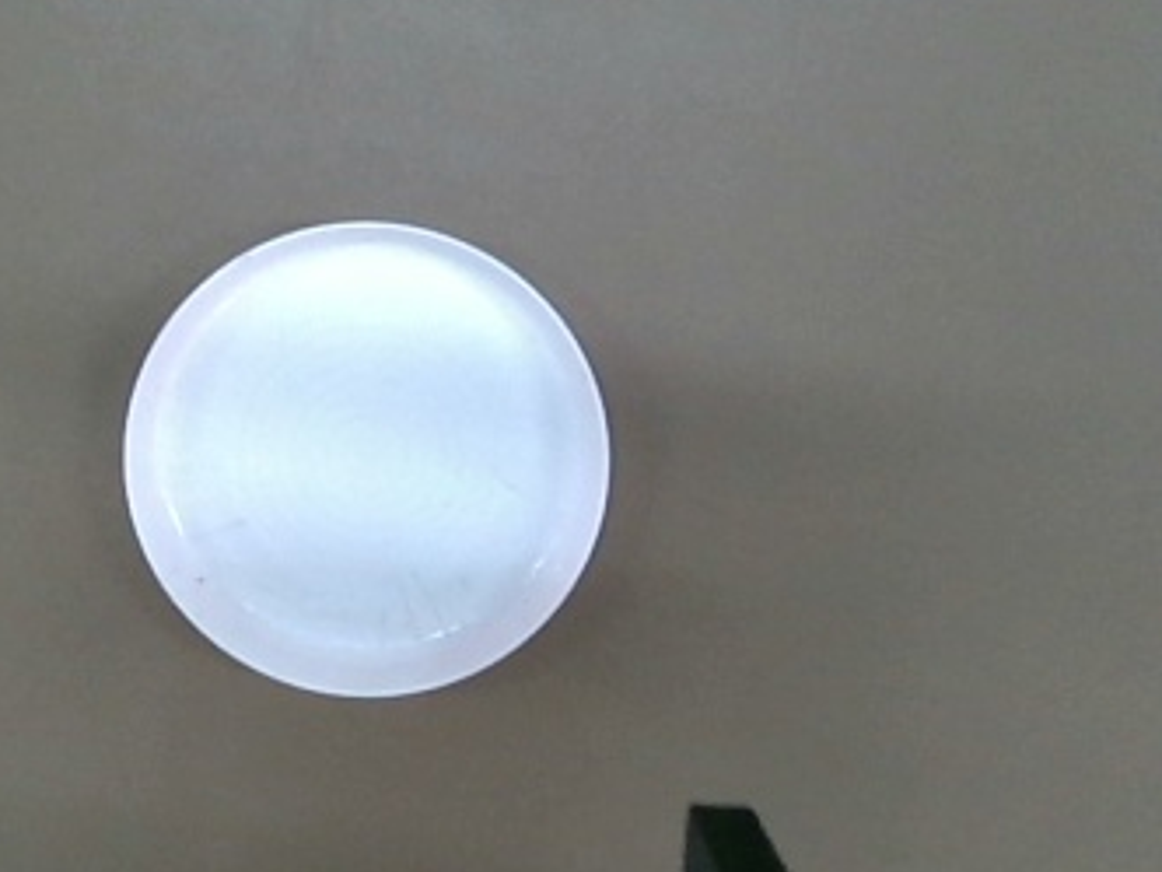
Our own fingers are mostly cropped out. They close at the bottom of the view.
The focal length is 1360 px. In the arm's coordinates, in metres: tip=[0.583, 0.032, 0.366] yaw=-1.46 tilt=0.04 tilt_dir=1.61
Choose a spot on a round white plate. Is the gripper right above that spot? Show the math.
Round white plate: pixel (369, 418)
Spot straight below the gripper: (394, 393)
Offset right in the picture ≈ -0.009 m
Offset up in the picture ≈ -0.009 m
Picture right, in the arm's axes = (cos(yaw), sin(yaw)) = (cos(-1.46), sin(-1.46)) = (0.111, -0.994)
Picture up, in the arm's axes = (-sin(yaw), cos(yaw)) = (0.994, 0.111)
Move = offset right × picture right + offset up × picture up = -0.009 × (0.111, -0.994) + (-0.009) × (0.994, 0.111) = (-0.010, 0.008) m
Goal = tip + move = (0.583, 0.032) + (-0.010, 0.008) = (0.573, 0.040) m
Distance to move = √((-0.010)² + 0.008²) = 0.013 m
Lined up (within 0.02 m)? 0.013 < 0.02, so yes
